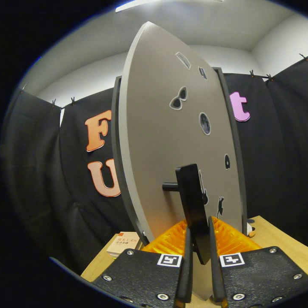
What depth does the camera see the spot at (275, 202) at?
650 mm.
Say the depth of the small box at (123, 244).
580 mm.
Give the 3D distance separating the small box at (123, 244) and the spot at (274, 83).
1647 mm.
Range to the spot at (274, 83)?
675 mm.
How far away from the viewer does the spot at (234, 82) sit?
789 mm.
